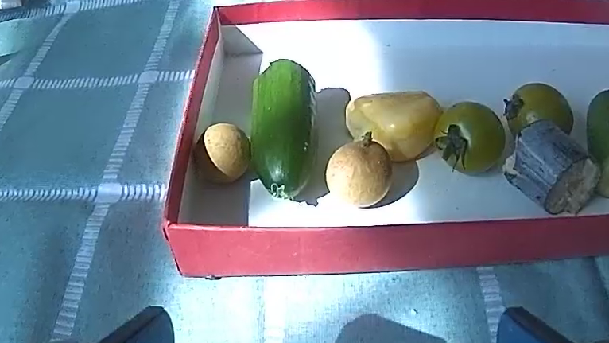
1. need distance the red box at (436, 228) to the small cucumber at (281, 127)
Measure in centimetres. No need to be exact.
~9 centimetres
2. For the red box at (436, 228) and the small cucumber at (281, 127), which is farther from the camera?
the small cucumber
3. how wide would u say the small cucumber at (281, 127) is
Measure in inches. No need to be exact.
~1 inch
